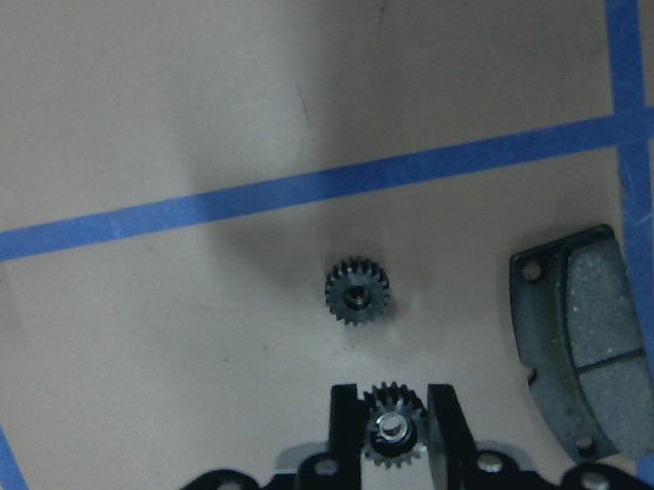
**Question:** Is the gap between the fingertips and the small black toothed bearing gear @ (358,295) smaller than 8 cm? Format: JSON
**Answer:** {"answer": true}

